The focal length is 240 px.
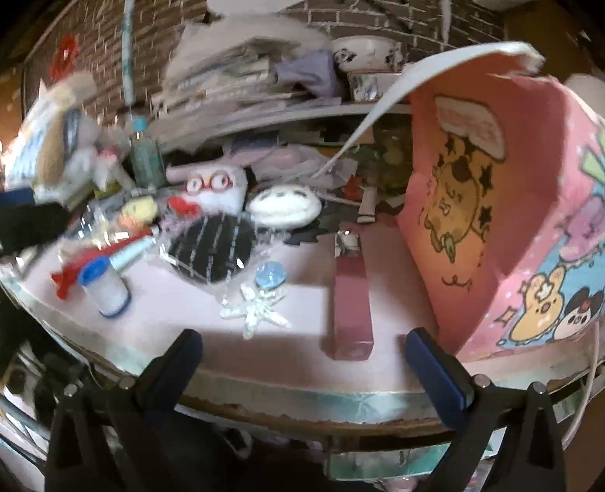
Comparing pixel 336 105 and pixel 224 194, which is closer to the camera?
pixel 224 194

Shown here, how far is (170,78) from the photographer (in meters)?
0.37

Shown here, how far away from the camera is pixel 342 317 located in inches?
4.22

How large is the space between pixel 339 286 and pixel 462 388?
0.260ft

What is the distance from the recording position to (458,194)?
0.11 metres

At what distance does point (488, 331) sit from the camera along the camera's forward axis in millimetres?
75

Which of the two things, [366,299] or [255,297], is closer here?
[366,299]

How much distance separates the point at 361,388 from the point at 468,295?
0.06 meters

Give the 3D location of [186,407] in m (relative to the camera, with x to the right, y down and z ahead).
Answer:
(-0.055, 0.075, 0.085)

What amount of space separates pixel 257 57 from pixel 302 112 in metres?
0.18

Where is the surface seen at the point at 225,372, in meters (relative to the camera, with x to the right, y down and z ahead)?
(-0.038, 0.061, 0.101)

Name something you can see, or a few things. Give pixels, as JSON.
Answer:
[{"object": "pink box", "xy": [513, 214]}]

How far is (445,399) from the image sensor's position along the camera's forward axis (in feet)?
0.20

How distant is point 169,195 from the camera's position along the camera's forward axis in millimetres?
279

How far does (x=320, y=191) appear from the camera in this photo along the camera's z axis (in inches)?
10.09

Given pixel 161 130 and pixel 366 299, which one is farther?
pixel 161 130

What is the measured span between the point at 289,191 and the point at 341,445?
177mm

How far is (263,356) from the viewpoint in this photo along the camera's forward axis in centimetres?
10.9
